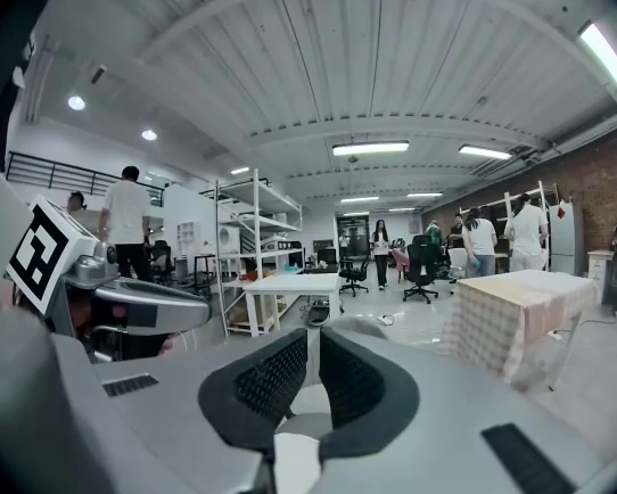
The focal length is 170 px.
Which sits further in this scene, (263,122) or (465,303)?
(263,122)

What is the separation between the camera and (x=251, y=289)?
1.478 metres

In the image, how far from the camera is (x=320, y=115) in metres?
2.124

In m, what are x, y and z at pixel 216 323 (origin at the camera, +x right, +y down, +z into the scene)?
(-1.172, 0.984, 1.968)

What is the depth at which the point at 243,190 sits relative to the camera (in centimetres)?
210.7

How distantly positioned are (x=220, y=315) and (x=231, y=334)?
11.05 inches

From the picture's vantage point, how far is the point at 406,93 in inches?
61.56

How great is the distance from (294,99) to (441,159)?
3.621 metres

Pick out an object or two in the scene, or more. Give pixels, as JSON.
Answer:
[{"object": "white table", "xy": [287, 282]}, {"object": "white cushion", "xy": [296, 406]}]

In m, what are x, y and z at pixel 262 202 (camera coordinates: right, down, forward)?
(-0.765, -0.741, 2.748)

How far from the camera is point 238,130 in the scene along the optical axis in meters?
2.279

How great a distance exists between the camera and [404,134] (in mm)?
2463

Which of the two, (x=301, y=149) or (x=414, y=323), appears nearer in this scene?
(x=414, y=323)

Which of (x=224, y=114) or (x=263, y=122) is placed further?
(x=263, y=122)

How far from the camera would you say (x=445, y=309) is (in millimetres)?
2182

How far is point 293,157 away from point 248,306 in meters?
3.077

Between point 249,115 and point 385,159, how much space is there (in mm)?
2979

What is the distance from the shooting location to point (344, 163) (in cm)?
370.5
